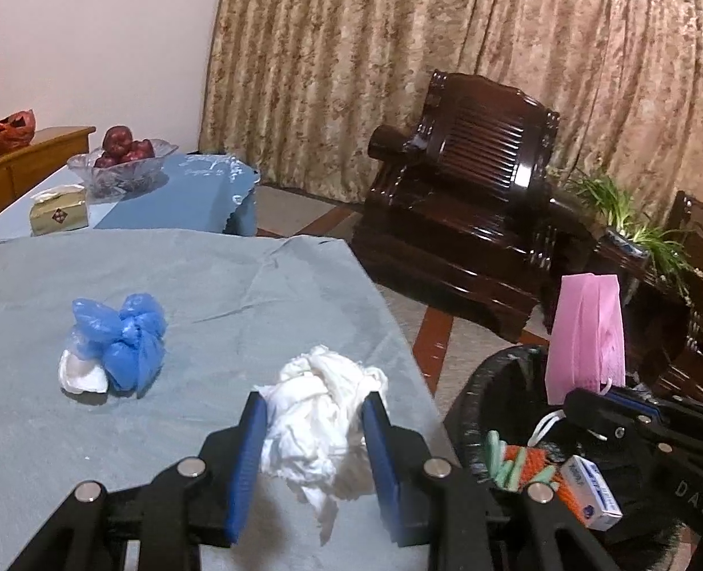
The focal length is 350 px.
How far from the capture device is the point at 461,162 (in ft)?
5.518

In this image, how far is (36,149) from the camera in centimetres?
83.7

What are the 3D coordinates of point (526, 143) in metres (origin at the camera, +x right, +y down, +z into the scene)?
(0.913, -0.742, 1.546)

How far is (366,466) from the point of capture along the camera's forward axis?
4.45 inches

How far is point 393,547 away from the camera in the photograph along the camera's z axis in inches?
7.91

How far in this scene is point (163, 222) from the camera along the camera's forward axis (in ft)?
1.827

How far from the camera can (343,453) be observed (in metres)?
0.110

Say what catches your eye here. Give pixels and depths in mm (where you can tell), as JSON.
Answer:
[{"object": "mask", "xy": [584, 338], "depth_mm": 155}, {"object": "crumpled white tissue wad", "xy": [318, 429], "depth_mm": 110}, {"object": "bin", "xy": [484, 383], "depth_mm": 337}, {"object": "tissue box", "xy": [60, 212], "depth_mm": 450}, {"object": "grey tablecloth", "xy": [27, 486]}]

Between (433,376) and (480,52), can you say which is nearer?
(433,376)

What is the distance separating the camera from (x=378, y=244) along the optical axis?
1397 millimetres

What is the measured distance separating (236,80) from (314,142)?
75.3 centimetres

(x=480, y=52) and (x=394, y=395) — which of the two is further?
(x=480, y=52)

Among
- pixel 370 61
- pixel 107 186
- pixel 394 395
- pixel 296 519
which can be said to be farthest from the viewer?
pixel 370 61

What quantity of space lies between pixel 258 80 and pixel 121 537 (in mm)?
2503

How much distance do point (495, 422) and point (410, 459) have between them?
35.8 centimetres

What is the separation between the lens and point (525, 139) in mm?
1543

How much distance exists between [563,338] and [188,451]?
276mm

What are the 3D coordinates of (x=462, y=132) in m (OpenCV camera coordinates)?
(0.591, -0.802, 1.647)
